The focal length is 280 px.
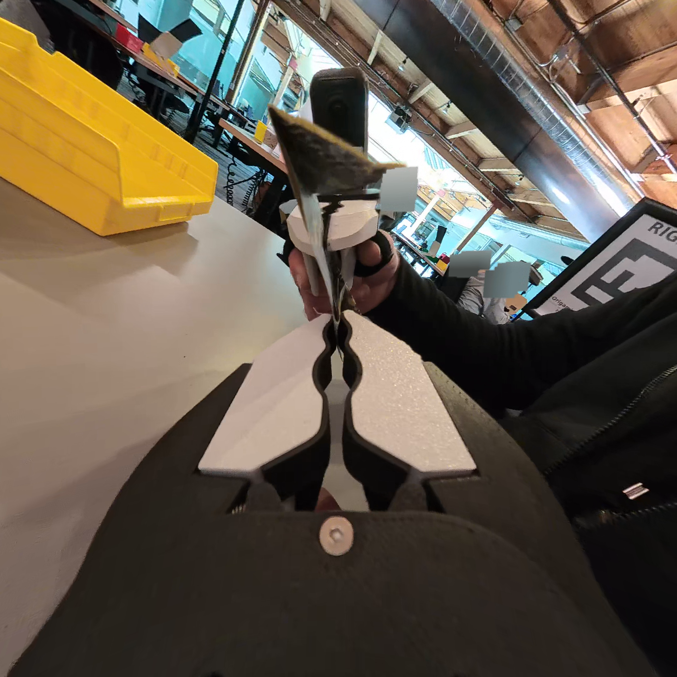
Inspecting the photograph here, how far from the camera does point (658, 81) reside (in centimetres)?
243.4

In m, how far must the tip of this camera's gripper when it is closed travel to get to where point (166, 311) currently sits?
0.23

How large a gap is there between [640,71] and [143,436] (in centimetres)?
457.4

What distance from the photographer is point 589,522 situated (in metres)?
0.21

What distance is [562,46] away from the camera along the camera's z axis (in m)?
2.87

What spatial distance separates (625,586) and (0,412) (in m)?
0.38

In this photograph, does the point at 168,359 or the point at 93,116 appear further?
the point at 93,116

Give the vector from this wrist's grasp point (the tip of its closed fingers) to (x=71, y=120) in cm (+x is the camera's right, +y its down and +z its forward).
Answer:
(-23.8, -18.3, 11.0)

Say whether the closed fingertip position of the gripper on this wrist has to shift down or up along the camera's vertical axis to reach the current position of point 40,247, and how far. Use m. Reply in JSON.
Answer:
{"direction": "up", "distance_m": 0.071}

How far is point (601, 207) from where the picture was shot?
3.84 m

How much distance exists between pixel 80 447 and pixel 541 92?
4.52 metres

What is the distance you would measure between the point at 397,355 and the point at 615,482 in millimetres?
254

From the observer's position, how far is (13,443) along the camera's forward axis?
0.15m

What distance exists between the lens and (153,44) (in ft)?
8.47

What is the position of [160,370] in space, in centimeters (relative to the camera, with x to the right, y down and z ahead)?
(-14.5, 2.6, 23.2)

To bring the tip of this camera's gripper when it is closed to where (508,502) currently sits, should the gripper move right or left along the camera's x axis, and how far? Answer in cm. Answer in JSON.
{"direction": "right", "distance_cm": 3.4}

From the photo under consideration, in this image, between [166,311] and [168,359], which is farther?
[166,311]

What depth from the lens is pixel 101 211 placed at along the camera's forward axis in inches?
11.66

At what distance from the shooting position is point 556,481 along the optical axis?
0.24 m

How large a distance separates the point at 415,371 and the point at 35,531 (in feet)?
0.61

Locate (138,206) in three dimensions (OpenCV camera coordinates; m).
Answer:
(-0.218, -0.144, 0.310)

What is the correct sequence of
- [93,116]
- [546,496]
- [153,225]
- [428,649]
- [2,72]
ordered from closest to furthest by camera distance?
[428,649], [546,496], [2,72], [153,225], [93,116]

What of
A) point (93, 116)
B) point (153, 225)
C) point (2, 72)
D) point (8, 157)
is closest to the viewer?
point (2, 72)

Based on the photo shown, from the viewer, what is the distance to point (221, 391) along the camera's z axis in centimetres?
8.3

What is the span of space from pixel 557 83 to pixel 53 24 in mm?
4550

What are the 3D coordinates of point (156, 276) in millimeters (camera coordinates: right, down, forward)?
(-204, -69, 318)

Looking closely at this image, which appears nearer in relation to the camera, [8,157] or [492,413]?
[8,157]
